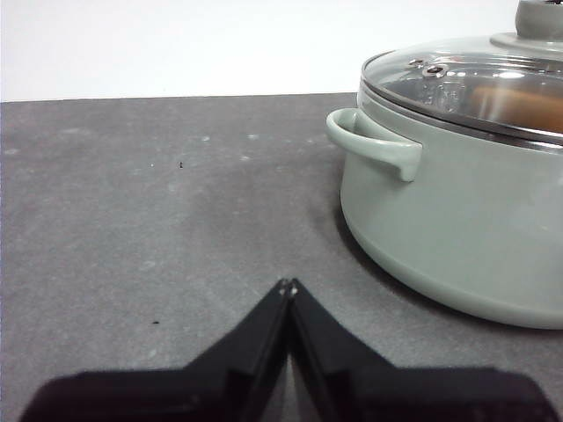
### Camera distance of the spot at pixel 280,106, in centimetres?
about 67.0 centimetres

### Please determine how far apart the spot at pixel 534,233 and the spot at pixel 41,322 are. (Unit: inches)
about 12.1 inches

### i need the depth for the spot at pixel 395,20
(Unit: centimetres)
about 70.1 centimetres

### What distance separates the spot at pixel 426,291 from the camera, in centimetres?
about 26.7 centimetres

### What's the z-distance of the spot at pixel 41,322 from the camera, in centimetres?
about 27.0 centimetres

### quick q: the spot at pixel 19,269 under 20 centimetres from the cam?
no

